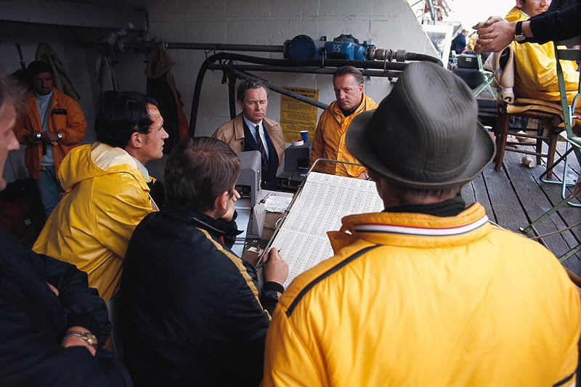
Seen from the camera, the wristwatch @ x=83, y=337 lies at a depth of 0.98 meters.
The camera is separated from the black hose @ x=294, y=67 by 3.07 meters.
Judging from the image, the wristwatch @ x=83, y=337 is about 0.08 meters long.
